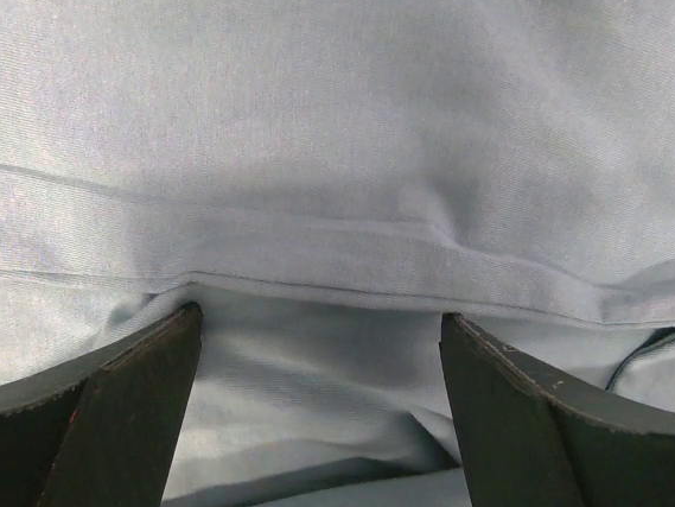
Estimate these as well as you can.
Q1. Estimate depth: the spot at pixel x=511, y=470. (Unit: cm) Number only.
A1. 8.7

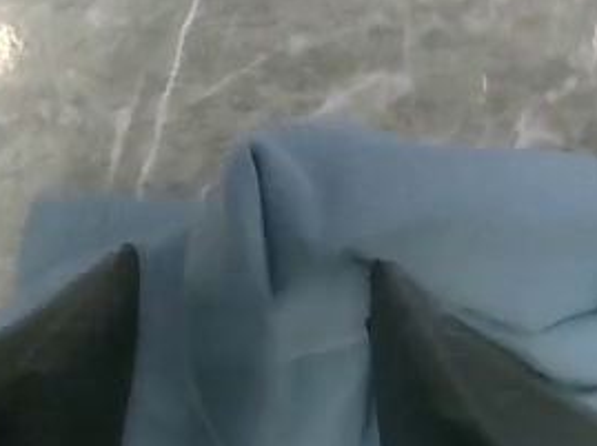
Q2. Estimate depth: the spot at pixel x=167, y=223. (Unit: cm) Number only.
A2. 31.5

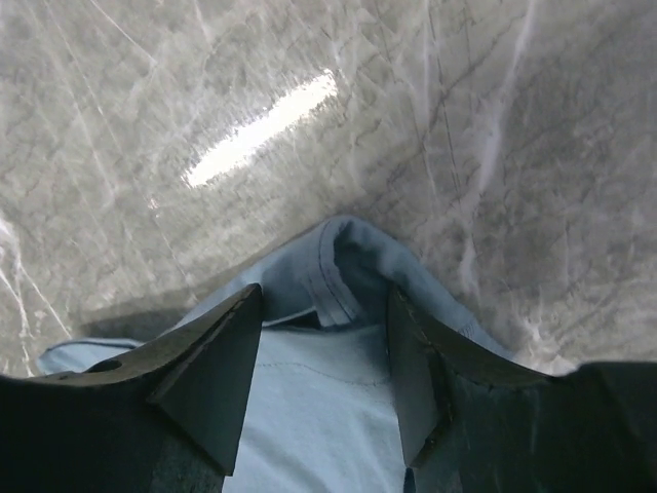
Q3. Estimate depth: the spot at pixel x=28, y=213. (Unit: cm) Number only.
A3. 18.5

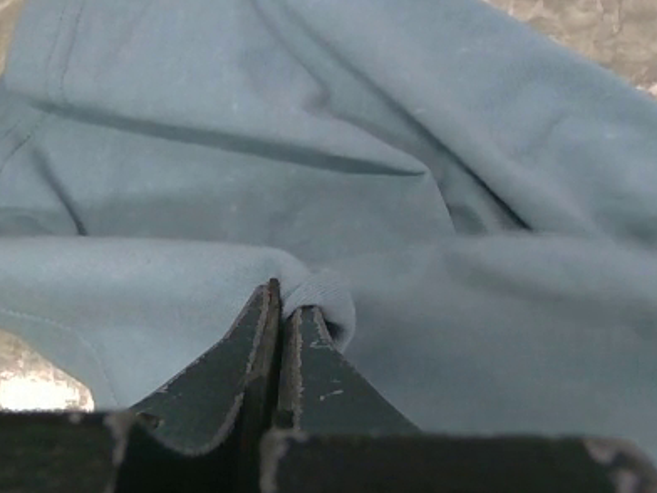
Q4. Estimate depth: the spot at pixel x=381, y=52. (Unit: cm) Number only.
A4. 25.4

